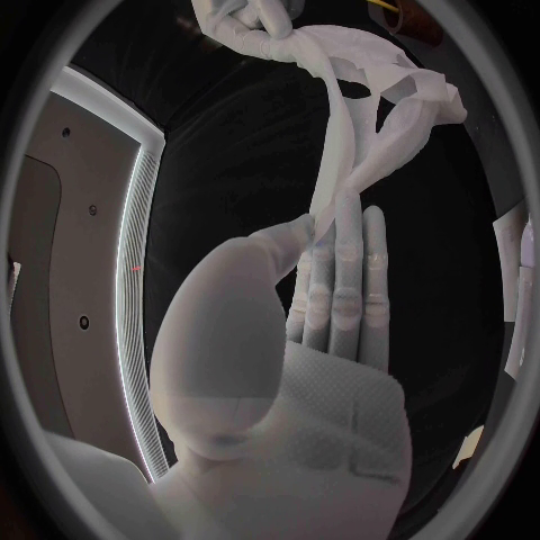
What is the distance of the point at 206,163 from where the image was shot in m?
0.767

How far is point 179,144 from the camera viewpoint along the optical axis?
37.66 inches

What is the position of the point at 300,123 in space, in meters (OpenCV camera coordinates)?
(0.126, -0.501, 0.529)

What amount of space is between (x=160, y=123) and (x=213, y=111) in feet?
2.257

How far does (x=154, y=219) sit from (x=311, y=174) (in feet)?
4.005

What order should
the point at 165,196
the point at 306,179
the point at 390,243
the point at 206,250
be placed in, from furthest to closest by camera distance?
the point at 165,196 > the point at 206,250 > the point at 306,179 > the point at 390,243

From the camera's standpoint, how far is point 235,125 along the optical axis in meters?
0.691

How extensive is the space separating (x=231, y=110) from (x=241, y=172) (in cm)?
43.8

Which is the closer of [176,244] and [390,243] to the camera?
[390,243]

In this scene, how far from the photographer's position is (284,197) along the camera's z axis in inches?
21.48

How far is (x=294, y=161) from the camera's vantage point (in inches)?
21.04

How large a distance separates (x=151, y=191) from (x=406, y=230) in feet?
5.583

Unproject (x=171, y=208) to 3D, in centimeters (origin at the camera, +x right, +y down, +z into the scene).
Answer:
(-69.3, -34.7, 90.3)

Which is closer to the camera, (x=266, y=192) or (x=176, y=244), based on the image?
(x=266, y=192)

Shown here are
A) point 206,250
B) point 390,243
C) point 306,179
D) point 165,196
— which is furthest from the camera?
point 165,196

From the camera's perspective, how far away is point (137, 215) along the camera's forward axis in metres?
0.959

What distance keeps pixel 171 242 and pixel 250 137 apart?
698mm

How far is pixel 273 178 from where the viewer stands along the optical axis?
569 millimetres

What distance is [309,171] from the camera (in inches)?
19.94

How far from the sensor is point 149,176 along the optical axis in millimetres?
1007

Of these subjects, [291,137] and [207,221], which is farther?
[207,221]

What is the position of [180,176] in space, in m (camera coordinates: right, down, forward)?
(-0.637, -0.534, 0.891)

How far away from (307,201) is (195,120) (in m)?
1.103
